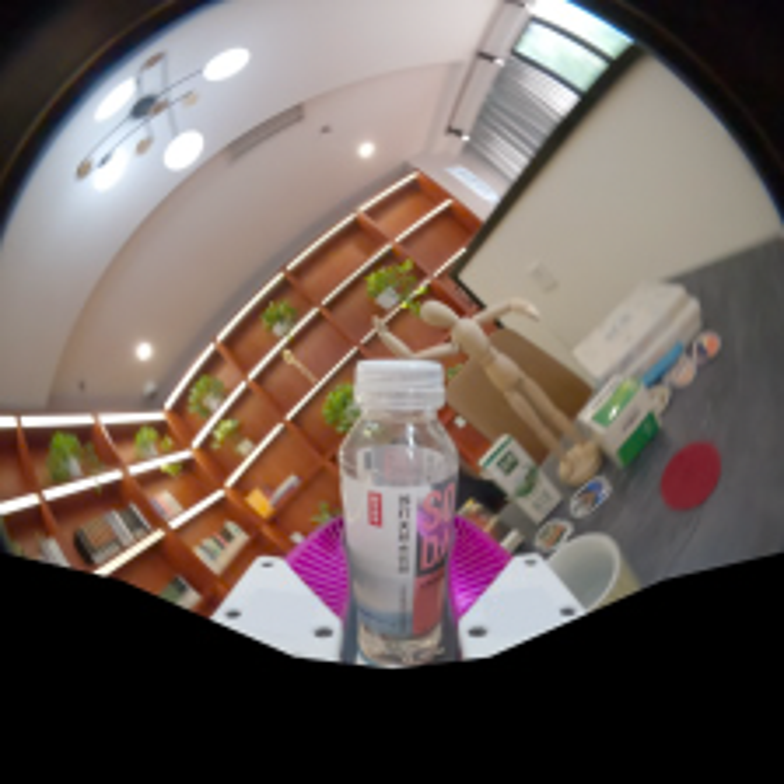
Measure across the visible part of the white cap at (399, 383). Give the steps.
True span ≈ 1.6 cm
Endpoints: (399, 362), (399, 411)
Span in pixels = 411 - 362 = 49 px
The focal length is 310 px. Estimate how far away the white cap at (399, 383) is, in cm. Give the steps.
Depth = focal length × true span / span in pixels = 310 × 1.6 / 49 = 10.1 cm
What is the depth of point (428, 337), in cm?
251.4
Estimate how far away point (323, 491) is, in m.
2.463
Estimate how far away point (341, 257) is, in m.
2.461
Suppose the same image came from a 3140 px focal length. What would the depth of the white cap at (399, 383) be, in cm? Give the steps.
Depth = focal length × true span / span in pixels = 3140 × 1.6 / 49 = 102.5 cm
